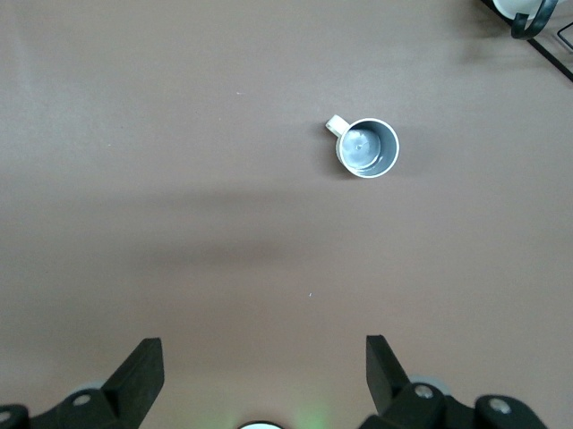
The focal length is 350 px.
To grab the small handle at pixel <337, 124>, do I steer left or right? right
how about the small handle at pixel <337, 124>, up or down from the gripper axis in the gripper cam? up
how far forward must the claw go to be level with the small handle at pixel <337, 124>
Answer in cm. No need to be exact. 40 cm
